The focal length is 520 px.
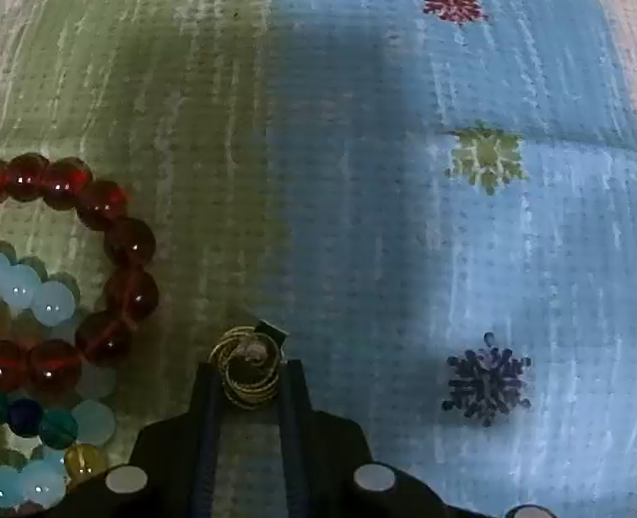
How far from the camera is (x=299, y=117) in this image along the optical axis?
137 mm

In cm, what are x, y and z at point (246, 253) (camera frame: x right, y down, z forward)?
(-1.8, -0.1, 12.7)

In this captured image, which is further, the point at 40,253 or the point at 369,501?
the point at 40,253

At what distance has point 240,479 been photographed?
11.3 cm

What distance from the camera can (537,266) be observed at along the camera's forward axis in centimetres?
12.8

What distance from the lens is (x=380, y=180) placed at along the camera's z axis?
133 mm

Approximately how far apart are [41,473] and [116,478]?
0.051 metres

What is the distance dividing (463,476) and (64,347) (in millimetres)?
99

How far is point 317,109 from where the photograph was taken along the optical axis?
0.138 meters

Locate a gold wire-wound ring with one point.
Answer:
(248, 369)

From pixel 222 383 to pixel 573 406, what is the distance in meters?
0.089

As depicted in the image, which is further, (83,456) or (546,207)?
(546,207)

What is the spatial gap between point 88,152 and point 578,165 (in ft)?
0.459

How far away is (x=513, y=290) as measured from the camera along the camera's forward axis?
0.126 metres

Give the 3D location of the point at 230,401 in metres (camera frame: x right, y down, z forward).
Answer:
(-0.020, 0.034, 0.118)

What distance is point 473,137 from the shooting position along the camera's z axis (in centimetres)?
13.6

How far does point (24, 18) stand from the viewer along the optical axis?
14.6 centimetres

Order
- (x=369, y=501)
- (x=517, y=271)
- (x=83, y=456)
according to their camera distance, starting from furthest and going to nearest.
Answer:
(x=517, y=271) → (x=83, y=456) → (x=369, y=501)
